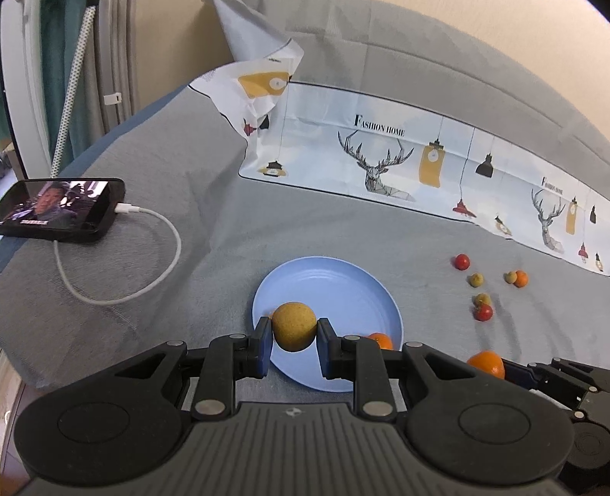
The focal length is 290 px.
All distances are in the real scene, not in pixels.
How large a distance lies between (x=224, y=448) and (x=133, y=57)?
3.445 ft

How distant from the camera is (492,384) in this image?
6.1 centimetres

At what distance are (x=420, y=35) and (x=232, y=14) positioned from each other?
1.422 ft

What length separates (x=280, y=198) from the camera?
53.3 centimetres

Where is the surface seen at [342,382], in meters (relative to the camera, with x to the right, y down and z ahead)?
(0.044, 0.154, 0.300)

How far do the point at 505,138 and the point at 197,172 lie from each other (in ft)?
2.46

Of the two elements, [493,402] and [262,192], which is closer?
[493,402]

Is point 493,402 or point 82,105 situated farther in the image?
point 82,105

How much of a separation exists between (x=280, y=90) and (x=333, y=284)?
17.20 inches

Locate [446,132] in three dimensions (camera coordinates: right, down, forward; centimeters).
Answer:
(35.5, -28.9, 61.2)

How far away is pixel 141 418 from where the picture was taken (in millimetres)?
48

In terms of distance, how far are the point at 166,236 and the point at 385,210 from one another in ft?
1.44

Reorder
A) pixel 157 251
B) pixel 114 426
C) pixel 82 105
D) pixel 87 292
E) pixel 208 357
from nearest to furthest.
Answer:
pixel 114 426, pixel 208 357, pixel 87 292, pixel 157 251, pixel 82 105

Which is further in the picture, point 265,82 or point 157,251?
point 265,82

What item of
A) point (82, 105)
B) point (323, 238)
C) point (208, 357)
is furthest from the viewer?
point (82, 105)

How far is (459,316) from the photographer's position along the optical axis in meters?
0.41

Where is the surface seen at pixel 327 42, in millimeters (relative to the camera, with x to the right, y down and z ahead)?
(54, -458, 517)

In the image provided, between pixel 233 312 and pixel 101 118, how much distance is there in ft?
2.38

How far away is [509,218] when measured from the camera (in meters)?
0.67

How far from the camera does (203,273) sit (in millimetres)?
371

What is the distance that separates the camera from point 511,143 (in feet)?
1.95

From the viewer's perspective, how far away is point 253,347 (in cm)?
10.4

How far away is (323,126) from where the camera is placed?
62.9 centimetres
